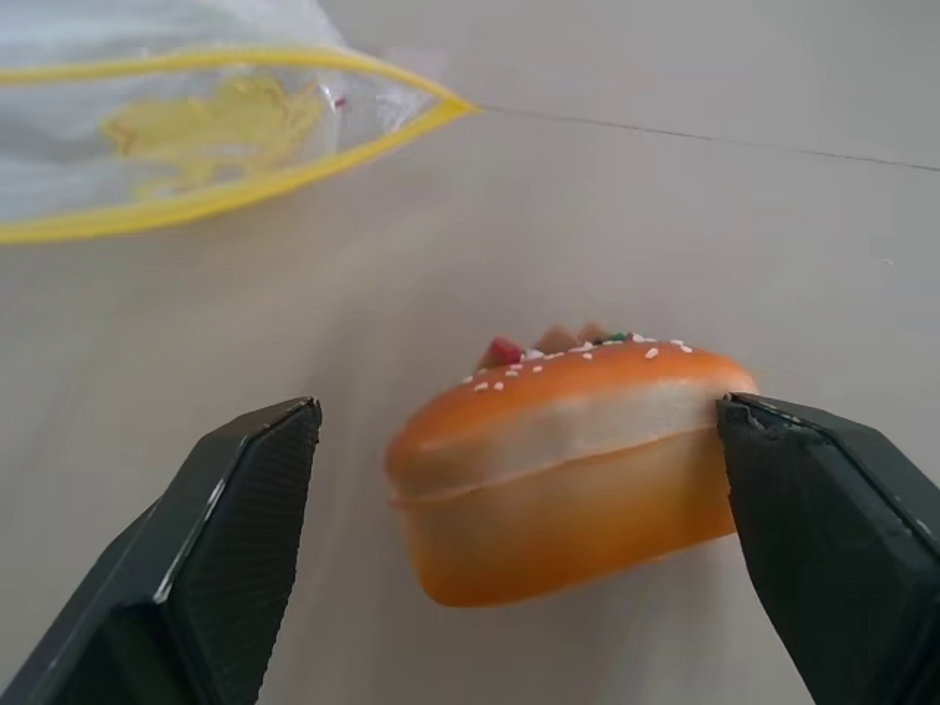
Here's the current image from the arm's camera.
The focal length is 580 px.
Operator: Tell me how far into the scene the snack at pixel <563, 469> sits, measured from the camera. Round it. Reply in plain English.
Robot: The snack at pixel <563, 469> lies at roughly 9 cm from the camera.
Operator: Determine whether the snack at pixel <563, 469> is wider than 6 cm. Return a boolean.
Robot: false
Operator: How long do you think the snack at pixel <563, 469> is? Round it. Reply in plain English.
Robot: The physical length of the snack at pixel <563, 469> comes to roughly 5 cm.
